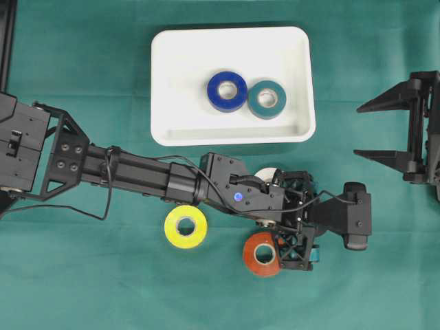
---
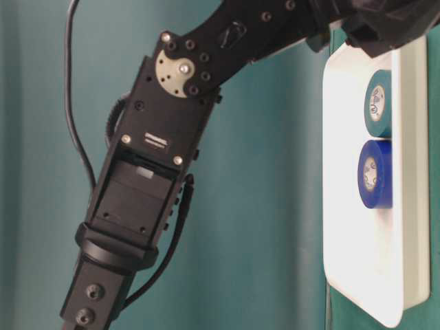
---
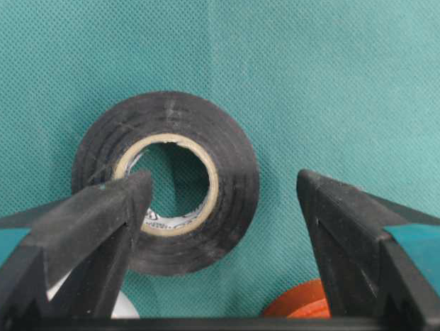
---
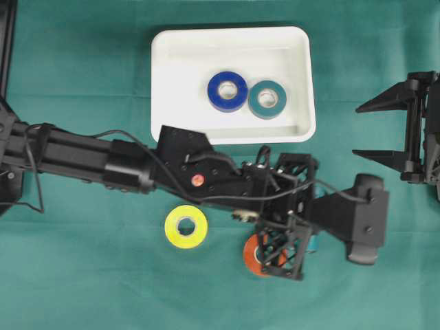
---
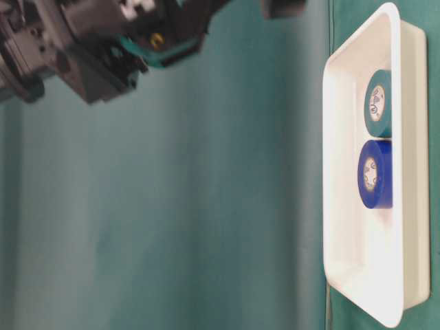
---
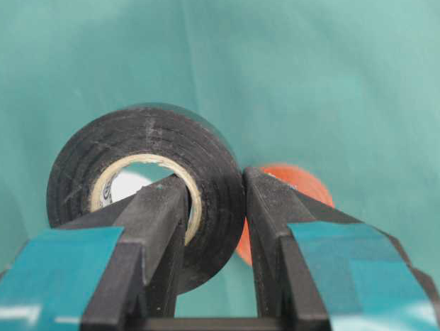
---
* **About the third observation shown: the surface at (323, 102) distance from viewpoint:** 18.2 cm
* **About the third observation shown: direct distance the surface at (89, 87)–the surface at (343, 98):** 10.2 cm
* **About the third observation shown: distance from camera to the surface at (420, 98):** 18.4 cm
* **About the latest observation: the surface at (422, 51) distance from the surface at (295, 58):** 9.3 cm
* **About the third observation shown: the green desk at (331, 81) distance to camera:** 18.2 cm
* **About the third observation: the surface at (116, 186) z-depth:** 13.3 cm
